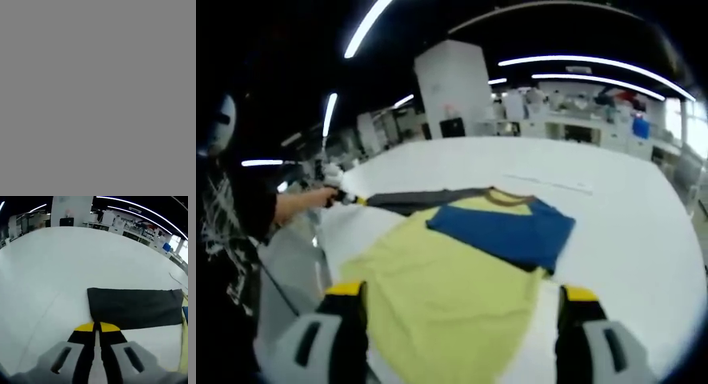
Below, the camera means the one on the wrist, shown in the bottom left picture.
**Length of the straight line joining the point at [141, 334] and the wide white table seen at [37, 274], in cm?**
Best guess: 28.9 centimeters.

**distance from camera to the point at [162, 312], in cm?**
About 15.3 centimeters from the camera.

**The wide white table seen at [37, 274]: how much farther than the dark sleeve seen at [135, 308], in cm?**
The wide white table seen at [37, 274] sits 3.3 centimeters further back.

